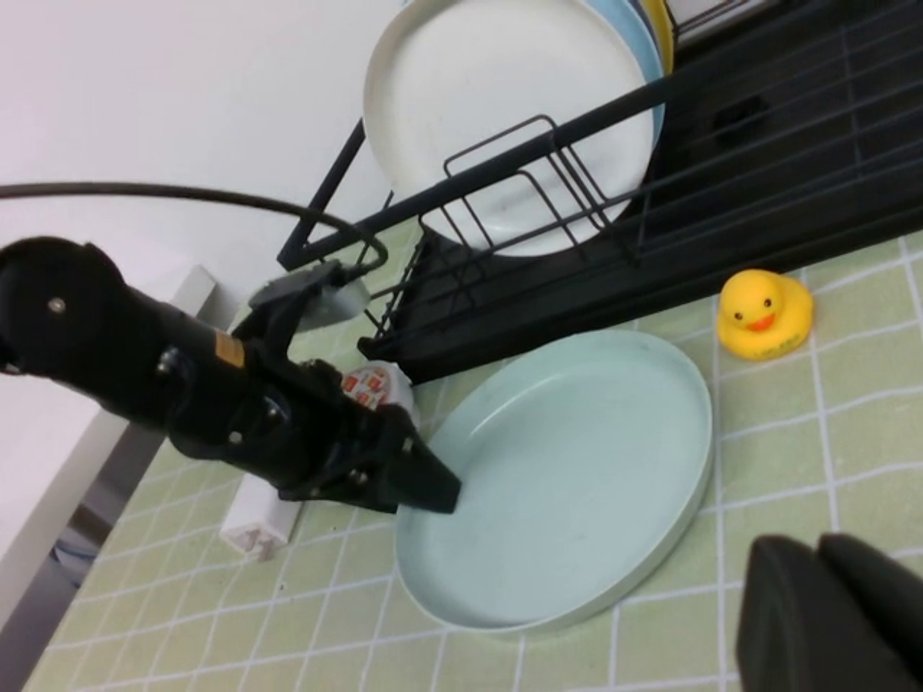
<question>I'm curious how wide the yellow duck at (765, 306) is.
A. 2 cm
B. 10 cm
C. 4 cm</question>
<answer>C</answer>
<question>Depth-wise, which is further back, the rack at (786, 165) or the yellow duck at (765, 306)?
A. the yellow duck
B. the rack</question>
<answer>B</answer>
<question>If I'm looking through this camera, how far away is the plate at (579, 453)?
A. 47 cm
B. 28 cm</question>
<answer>A</answer>
